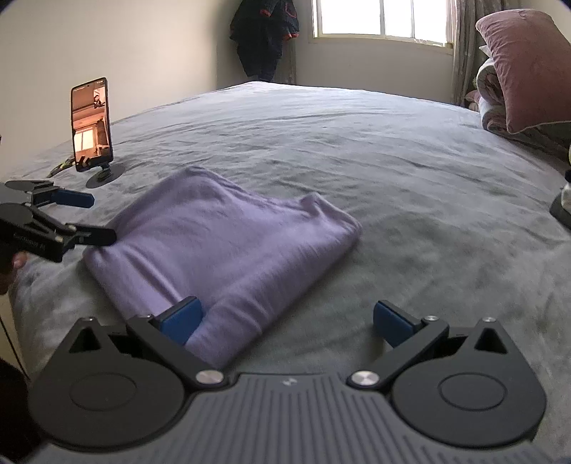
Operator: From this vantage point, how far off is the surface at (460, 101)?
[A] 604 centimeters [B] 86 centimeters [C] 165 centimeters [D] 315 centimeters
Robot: C
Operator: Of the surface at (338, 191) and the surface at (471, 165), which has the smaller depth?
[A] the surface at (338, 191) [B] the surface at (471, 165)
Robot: A
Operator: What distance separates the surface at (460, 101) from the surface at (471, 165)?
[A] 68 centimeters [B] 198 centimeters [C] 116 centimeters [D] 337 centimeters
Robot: B
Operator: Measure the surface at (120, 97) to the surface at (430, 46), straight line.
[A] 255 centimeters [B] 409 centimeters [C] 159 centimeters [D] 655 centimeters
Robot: A
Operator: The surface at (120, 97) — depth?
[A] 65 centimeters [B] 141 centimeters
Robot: B
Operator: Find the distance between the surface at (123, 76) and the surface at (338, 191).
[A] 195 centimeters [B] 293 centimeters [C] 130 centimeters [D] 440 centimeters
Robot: A
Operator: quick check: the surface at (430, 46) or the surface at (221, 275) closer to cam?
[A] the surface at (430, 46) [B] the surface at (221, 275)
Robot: B
